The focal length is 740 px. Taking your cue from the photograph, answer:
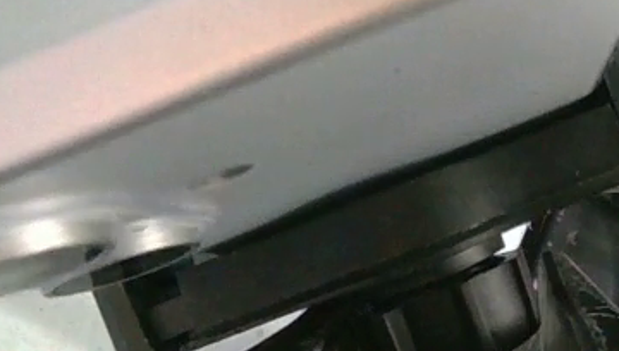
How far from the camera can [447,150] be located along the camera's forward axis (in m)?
0.093

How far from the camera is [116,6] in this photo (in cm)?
40.9

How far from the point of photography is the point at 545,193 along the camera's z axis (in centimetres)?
9.3

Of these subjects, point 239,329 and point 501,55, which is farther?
point 239,329

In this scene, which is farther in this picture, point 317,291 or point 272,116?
point 317,291

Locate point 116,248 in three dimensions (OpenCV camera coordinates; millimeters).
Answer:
(-17, 7, 71)

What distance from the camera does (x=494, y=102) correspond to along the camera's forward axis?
0.077 metres

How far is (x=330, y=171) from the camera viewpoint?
0.081 m

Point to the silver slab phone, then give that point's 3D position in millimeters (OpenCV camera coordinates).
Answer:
(245, 57), at (-4, -7, 48)

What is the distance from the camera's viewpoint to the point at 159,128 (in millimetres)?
51

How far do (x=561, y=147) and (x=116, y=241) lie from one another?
5.5 centimetres

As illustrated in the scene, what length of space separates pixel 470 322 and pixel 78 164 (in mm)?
70

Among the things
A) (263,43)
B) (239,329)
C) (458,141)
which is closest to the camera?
(263,43)

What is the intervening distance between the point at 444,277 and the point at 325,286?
18 millimetres

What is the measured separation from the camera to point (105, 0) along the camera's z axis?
1.343ft

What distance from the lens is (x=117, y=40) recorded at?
0.050 metres

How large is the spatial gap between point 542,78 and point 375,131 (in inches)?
0.72

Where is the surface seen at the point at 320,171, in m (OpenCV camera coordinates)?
(0.001, 0.000, 0.079)
